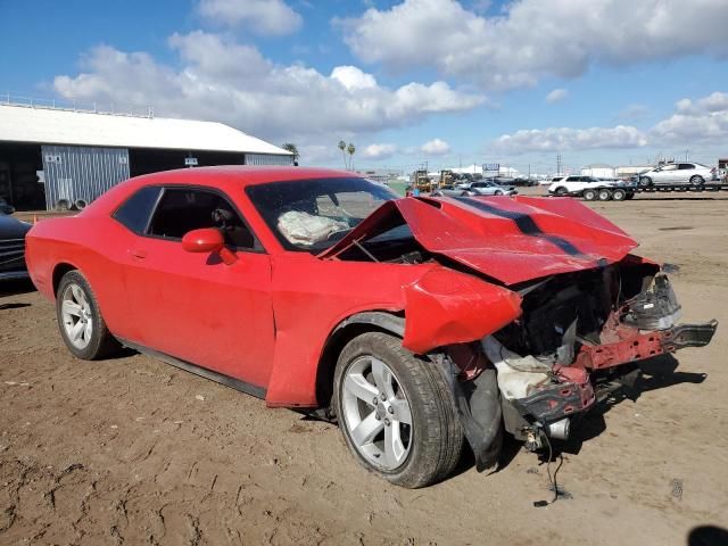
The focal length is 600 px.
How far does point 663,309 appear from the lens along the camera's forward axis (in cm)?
350

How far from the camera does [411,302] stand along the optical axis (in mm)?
2664

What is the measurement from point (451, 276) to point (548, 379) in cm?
64

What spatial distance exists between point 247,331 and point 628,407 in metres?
2.38

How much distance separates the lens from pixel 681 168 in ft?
117

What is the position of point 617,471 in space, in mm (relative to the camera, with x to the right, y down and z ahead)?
(1257, 986, 2990)

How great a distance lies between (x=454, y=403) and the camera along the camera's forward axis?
8.76ft

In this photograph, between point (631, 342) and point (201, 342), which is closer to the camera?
point (631, 342)

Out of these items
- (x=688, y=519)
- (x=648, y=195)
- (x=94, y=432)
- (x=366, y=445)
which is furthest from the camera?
(x=648, y=195)

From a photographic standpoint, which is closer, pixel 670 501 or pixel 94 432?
pixel 670 501

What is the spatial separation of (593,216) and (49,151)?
36442 millimetres

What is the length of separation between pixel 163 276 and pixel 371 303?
1.74 m

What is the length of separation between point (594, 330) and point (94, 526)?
8.99 feet

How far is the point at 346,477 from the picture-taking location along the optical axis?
9.91 feet

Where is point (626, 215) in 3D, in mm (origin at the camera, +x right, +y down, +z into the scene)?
(8847, -1938, 20312)

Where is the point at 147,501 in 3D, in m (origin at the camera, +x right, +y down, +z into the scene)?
(-1.03, 1.08, 2.85)

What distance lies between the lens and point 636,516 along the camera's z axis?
103 inches

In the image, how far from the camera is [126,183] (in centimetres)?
484

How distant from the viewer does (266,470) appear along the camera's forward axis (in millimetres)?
3123

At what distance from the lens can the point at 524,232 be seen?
359 centimetres

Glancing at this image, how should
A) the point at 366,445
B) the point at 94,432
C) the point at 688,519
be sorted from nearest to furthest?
the point at 688,519 → the point at 366,445 → the point at 94,432

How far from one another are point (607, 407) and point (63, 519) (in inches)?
121

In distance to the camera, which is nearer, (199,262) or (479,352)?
(479,352)
